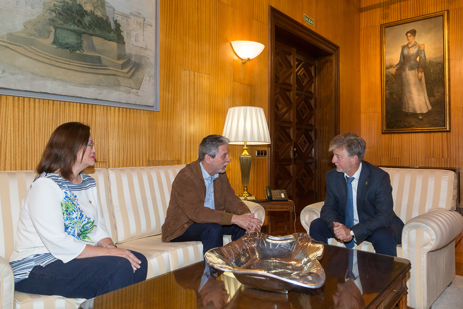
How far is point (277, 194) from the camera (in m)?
3.46
